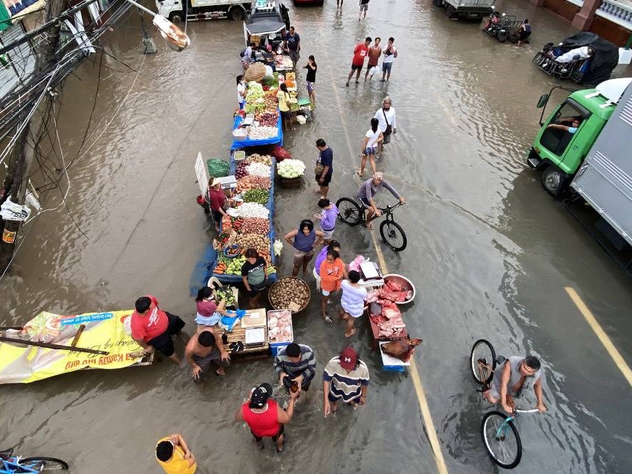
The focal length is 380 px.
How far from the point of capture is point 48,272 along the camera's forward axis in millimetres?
9287

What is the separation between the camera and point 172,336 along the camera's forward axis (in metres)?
7.98

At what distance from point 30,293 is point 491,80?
18.7m

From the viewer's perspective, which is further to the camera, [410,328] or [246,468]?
[410,328]

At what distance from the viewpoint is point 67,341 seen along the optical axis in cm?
734

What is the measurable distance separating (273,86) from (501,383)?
12496 millimetres

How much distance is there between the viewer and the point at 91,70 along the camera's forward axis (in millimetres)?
18311

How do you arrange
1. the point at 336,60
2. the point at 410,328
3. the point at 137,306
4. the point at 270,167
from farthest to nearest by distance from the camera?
1. the point at 336,60
2. the point at 270,167
3. the point at 410,328
4. the point at 137,306

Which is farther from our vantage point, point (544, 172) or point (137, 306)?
point (544, 172)

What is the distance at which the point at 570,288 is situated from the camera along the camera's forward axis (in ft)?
30.2

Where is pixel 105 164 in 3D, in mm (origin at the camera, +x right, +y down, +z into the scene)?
(-7039, -2405, 12555)

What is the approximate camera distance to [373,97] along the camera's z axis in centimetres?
1602

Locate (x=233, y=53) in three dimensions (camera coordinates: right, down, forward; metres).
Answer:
(-4.23, -9.35, 19.50)

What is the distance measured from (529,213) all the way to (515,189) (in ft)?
3.48

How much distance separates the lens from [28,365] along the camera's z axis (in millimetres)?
7001

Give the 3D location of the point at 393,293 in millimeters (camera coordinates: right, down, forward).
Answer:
(1712, 1263, 8625)

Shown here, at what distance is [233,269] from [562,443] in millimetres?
6830

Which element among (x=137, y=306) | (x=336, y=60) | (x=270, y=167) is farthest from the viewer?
(x=336, y=60)

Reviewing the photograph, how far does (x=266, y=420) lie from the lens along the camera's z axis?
5456 millimetres

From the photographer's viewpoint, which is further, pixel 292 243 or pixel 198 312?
pixel 292 243

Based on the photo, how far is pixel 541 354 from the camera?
7.96m

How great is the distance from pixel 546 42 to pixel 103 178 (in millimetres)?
22741

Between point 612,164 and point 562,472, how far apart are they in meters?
7.01
